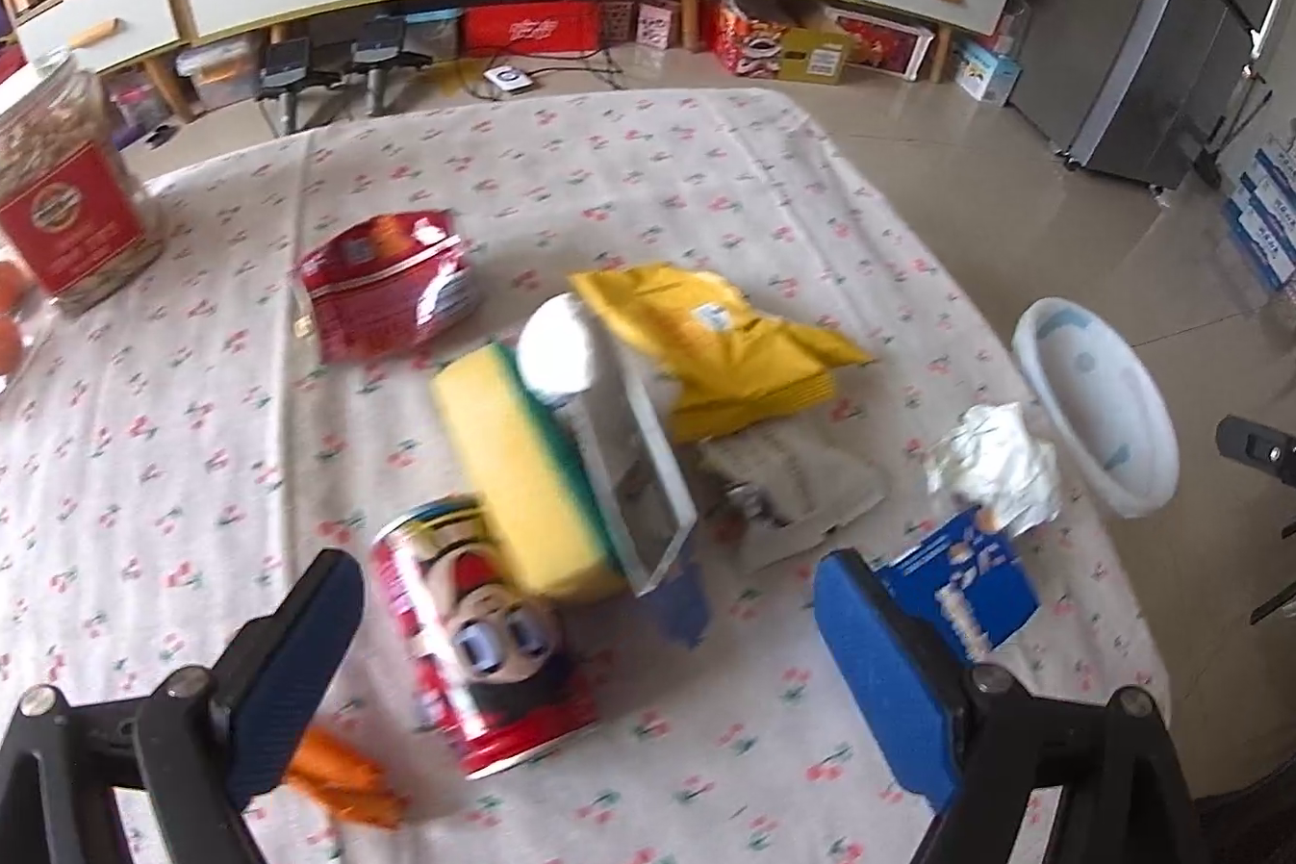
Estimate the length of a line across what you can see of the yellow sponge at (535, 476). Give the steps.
Actual span: about 3.3 cm
Edge pixels: (482, 500), (578, 457)
Span in pixels = sqrt((578 - 482)^2 + (500 - 457)^2) = 105 px
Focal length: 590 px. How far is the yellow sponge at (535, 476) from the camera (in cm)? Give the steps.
Depth = focal length * actual span / span in pixels = 590 * 3.3 / 105 = 18.5 cm
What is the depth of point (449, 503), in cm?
18.5
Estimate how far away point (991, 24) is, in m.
1.05
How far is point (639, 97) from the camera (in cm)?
40.6
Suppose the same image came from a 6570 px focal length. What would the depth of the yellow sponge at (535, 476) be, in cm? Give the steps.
Depth = focal length * actual span / span in pixels = 6570 * 3.3 / 105 = 206.5 cm
